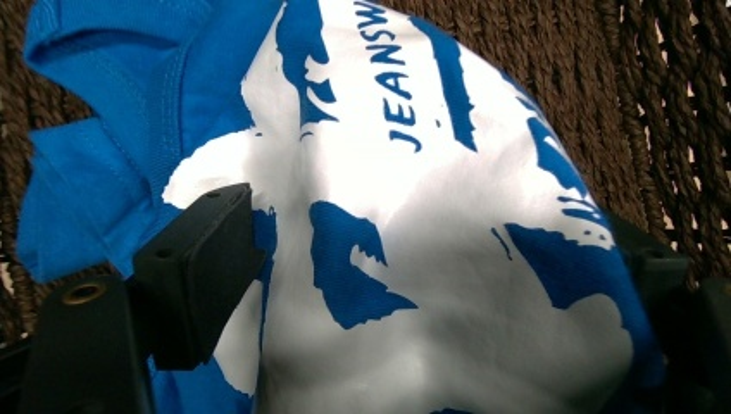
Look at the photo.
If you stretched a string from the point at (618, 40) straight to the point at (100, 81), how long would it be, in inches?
Best guess: 7.6 in.
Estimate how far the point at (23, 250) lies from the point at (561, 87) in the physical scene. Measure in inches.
Approximately 8.1 in.
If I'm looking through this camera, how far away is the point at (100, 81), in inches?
It's 4.7 in away.
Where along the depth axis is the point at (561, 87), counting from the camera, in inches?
Approximately 6.0 in.
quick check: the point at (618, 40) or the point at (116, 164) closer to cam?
the point at (116, 164)
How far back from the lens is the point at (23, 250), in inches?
Somewhere near 4.9 in.
